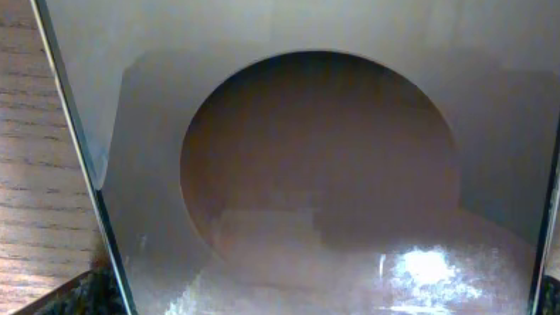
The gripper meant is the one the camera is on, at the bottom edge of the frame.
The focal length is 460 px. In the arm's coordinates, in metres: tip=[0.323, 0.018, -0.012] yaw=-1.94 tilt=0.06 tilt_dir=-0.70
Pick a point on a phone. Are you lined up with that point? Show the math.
Phone: pixel (315, 34)
Spot straight below the gripper: (324, 299)
Gap right in the image ≈ -0.002 m
Gap up in the image ≈ 0.054 m
Image right, in the arm's axes = (cos(yaw), sin(yaw)) = (cos(-1.94), sin(-1.94)) = (-0.361, -0.933)
Image up, in the arm's axes = (-sin(yaw), cos(yaw)) = (0.933, -0.361)
Move = gap right × image right + gap up × image up = -0.002 × (-0.361, -0.933) + 0.054 × (0.933, -0.361) = (0.051, -0.018) m
Target = tip + move = (0.323, 0.018) + (0.051, -0.018) = (0.374, 0.000) m
Distance to move = √(0.051² + (-0.018)²) = 0.054 m
Lined up (within 0.02 m)? 0.054 ≥ 0.02, so no
